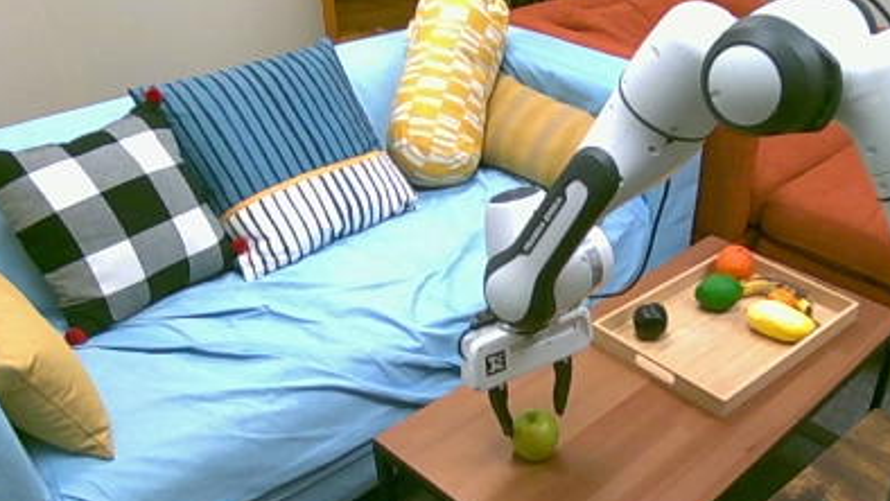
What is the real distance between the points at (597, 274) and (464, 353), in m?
0.21
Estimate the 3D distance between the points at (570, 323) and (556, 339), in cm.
3.0
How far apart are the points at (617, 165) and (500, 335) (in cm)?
34.1
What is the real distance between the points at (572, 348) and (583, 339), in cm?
2.2
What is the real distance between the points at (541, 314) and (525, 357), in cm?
19.9
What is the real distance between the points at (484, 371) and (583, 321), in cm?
16.5
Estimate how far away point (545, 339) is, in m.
1.23
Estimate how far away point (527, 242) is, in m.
1.00
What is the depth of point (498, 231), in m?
1.12
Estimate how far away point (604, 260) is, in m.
1.10
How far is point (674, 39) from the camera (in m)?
0.86
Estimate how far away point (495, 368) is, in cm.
119.9
